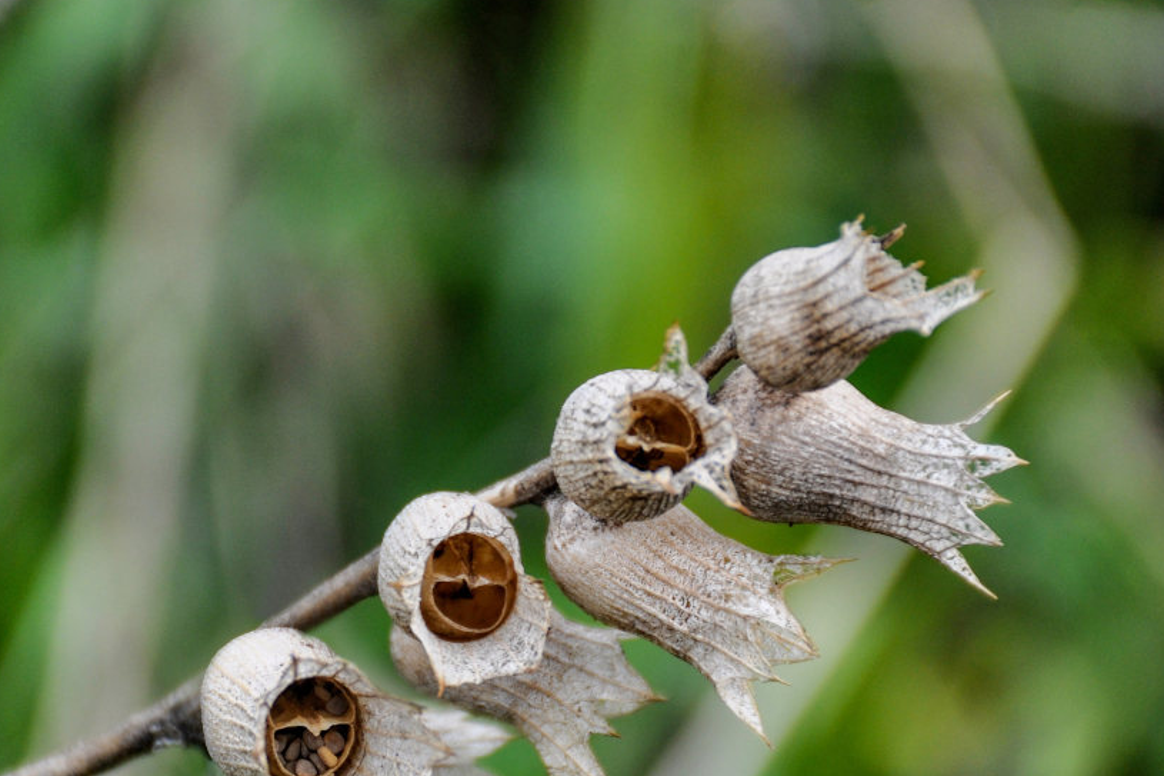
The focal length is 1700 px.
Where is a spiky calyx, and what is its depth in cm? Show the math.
Position in the image: (687, 592)
Endpoints: (550, 528), (813, 653)
Apparent size = sqrt((813 - 550)^2 + (653 - 528)^2) = 291 px
True size ≈ 2.4 cm
Distance from the camera = focal length * true size / apparent size = 1700 * 2.4 / 291 = 14.0 cm
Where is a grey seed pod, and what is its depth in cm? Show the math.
Position in the image: (863, 468)
Endpoints: (723, 406), (1000, 502)
Apparent size = sqrt((1000 - 723)^2 + (502 - 406)^2) = 293 px
True size ≈ 2.4 cm
Distance from the camera = focal length * true size / apparent size = 1700 * 2.4 / 293 = 13.9 cm
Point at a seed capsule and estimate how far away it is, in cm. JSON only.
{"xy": [299, 739], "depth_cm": 13.9}
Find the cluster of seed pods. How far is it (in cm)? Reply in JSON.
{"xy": [604, 566], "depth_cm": 13.8}
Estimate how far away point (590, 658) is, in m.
0.144
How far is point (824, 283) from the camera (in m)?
0.130
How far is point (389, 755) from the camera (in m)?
0.137
